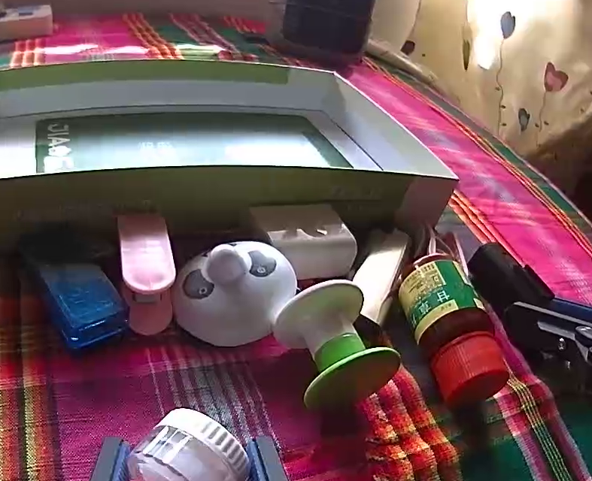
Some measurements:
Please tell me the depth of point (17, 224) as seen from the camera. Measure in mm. 151 millimetres
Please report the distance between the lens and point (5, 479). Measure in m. 0.094 metres
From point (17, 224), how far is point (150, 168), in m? 0.055 metres
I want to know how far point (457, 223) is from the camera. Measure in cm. 28.1 centimetres
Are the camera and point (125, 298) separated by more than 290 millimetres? no
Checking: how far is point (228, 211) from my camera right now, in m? 0.193 metres
